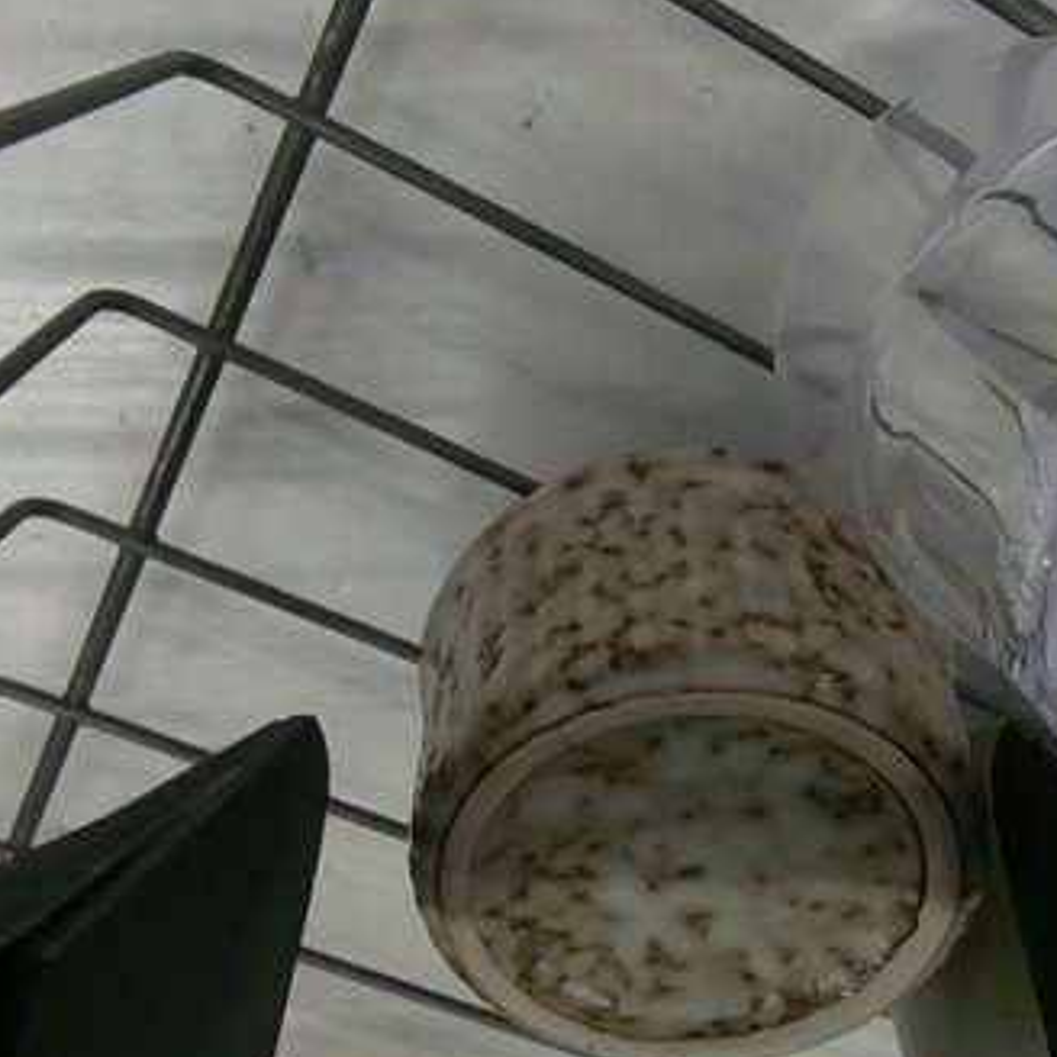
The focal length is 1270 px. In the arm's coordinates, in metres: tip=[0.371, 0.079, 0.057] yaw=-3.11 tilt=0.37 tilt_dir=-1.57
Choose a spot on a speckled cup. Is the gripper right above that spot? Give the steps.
Speckled cup: pixel (684, 791)
Going straight down, the gripper lands at: (648, 706)
Error right in the picture ≈ 0.004 m
Error up in the picture ≈ 0.001 m
Picture right, in the arm's axes = (cos(yaw), sin(yaw)) = (cos(-3.11), sin(-3.11)) = (-1.000, -0.032)
Picture up, in the arm's axes = (-sin(yaw), cos(yaw)) = (0.032, -1.000)
Move = error right * picture right + error up * picture up = 0.004 * (-1.000, -0.032) + 0.001 * (0.032, -1.000) = (-0.004, -0.001) m
Target = tip + move = (0.371, 0.079) + (-0.004, -0.001) = (0.367, 0.078) m
Distance to move = sqrt((-0.004)^2 + (-0.001)^2) = 0.004 m
Lined up (within 0.02 m)? 0.004 < 0.02, so yes
